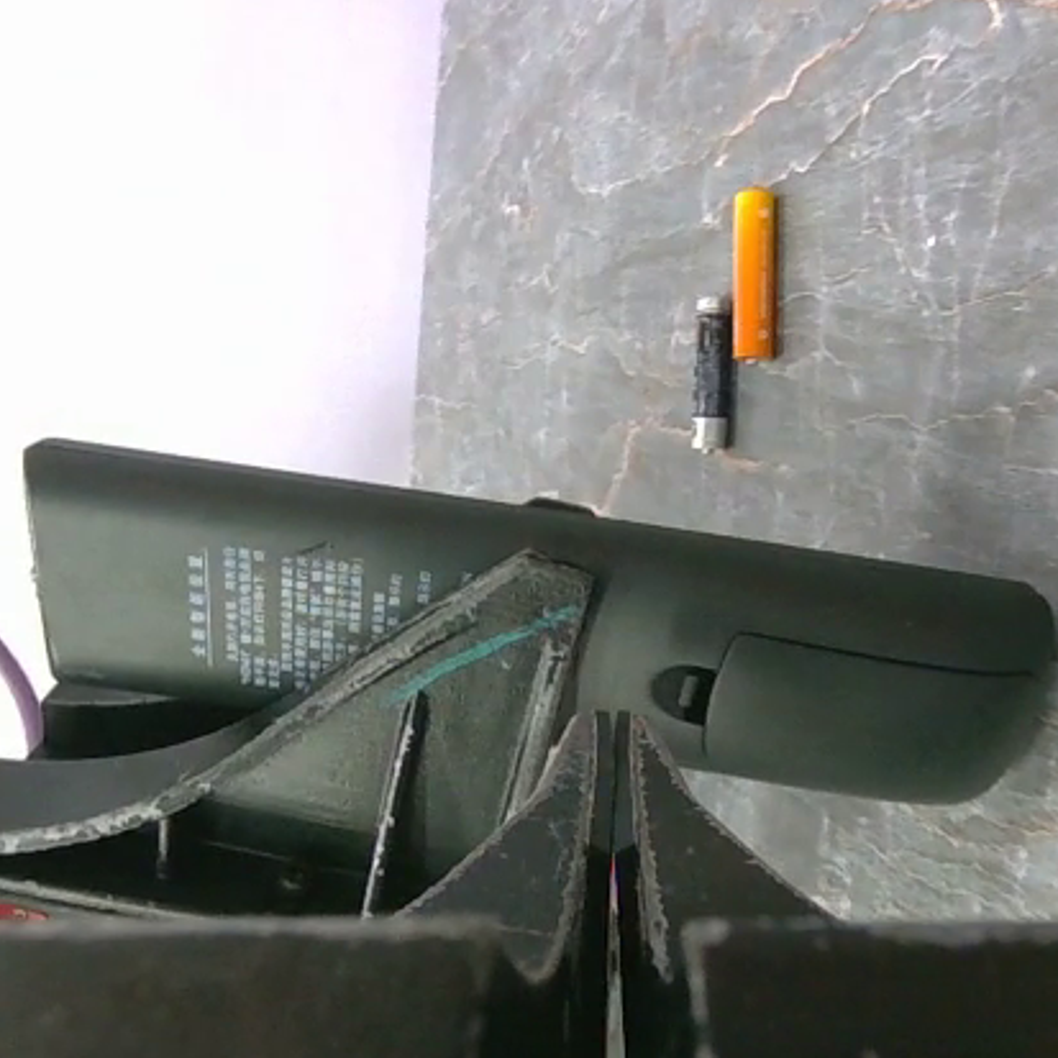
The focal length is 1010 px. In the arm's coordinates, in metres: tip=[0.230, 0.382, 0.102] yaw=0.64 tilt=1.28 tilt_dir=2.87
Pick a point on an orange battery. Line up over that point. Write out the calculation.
Orange battery: pixel (751, 208)
Going straight down, the gripper lands at: (837, 718)
Gap right in the image: about -0.083 m
Gap up in the image: about 0.120 m
Image right, in the arm's axes = (cos(yaw), sin(yaw)) = (cos(0.64), sin(0.64)) = (0.802, 0.597)
Image up, in the arm's axes = (-sin(yaw), cos(yaw)) = (-0.597, 0.802)
Move = gap right * image right + gap up * image up = -0.083 * (0.802, 0.597) + 0.120 * (-0.597, 0.802) = (-0.138, 0.047) m
New position = tip + move = (0.230, 0.382) + (-0.138, 0.047) = (0.092, 0.429) m
Length of the move = sqrt((-0.138)^2 + 0.047^2) = 0.146 m
Lined up already (within 0.02 m)? 0.146 >= 0.02, so no
